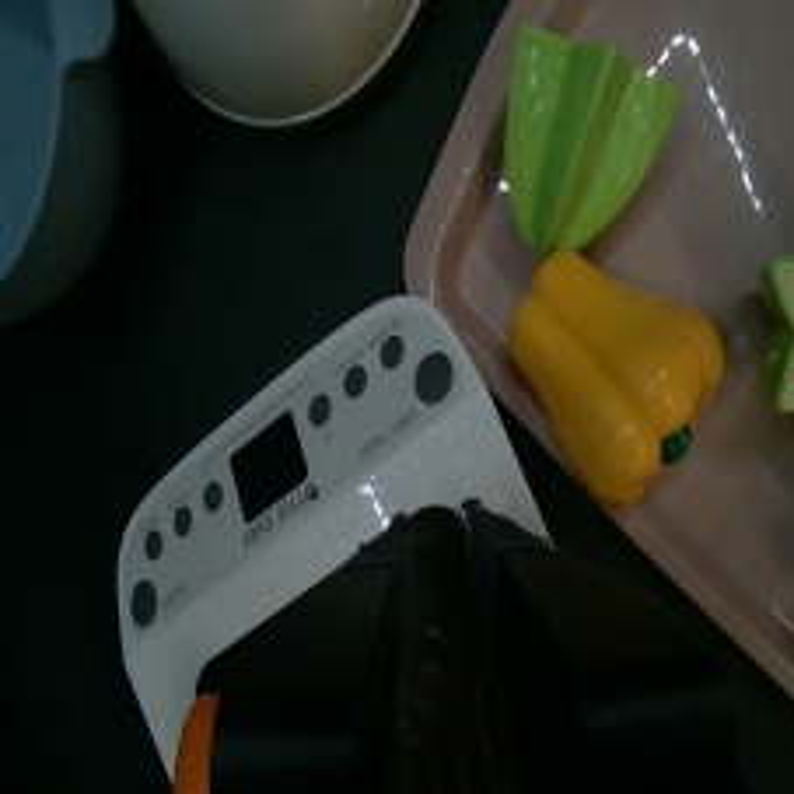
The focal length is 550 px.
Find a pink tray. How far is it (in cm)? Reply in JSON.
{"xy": [722, 529], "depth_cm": 18.5}
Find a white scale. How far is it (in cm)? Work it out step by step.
Location: (306, 473)
Opposite edges: (123, 633), (490, 401)
Size in pixels = sqrt((490 - 123)^2 + (633 - 401)^2) = 434 px
Real size ≈ 14.6 cm
Distance = focal length * real size / size in pixels = 550 * 14.6 / 434 = 18.5 cm
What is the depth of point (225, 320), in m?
0.221
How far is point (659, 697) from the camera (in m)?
0.071
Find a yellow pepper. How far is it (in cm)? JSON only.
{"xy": [624, 369], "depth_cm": 15.0}
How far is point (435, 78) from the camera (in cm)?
19.7
